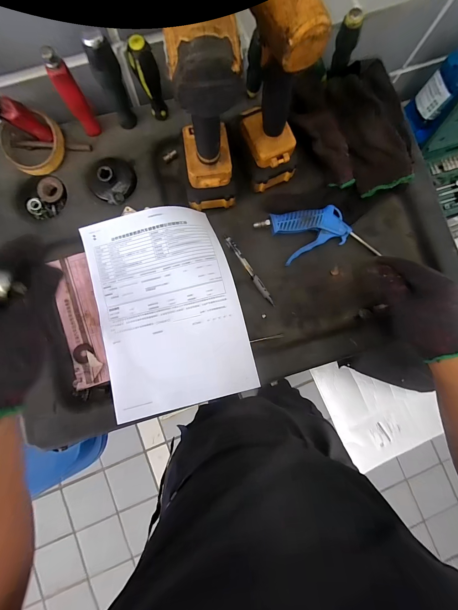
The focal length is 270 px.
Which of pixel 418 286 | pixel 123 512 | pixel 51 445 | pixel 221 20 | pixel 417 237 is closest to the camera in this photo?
pixel 221 20

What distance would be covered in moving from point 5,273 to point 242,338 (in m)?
0.279

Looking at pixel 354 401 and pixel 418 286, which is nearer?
pixel 418 286

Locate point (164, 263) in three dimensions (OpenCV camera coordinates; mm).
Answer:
(-97, -62, 401)

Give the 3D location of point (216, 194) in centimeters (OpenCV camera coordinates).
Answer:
(-1.9, -16.8, 40.5)

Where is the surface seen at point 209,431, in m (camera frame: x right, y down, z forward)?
(-0.038, 0.251, 0.529)

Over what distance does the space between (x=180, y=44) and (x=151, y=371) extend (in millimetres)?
358

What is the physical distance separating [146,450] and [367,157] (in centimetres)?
142.1

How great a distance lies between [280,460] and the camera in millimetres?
336

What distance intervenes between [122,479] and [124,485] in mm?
28

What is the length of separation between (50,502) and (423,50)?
193.0 centimetres

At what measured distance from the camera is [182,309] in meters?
0.399

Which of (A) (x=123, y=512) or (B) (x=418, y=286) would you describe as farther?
(A) (x=123, y=512)

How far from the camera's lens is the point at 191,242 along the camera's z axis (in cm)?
40.5

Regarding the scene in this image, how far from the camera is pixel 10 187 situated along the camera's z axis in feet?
1.333

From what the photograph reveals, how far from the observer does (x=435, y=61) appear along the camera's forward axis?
0.594 meters

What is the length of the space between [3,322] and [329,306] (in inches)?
16.45

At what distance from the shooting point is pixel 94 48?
0.311 m

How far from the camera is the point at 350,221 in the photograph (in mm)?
459

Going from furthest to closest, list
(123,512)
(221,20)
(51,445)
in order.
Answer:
(123,512), (51,445), (221,20)

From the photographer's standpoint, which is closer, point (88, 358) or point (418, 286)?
point (418, 286)

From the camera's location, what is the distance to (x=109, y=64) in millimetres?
335

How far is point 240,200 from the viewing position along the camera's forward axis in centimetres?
45.1
